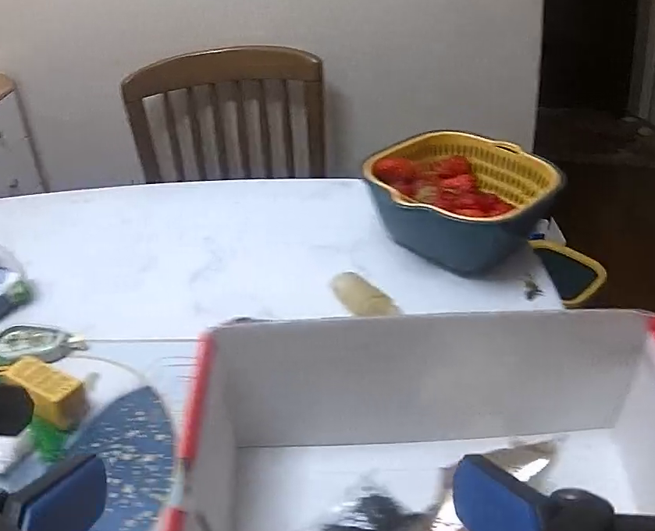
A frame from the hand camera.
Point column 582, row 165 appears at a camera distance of 247.9 centimetres.
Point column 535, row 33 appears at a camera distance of 124.6 centimetres.
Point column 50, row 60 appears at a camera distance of 127.0 centimetres.
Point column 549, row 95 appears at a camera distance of 284.9 centimetres.
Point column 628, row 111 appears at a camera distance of 286.4 centimetres.
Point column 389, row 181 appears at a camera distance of 57.1 centimetres.
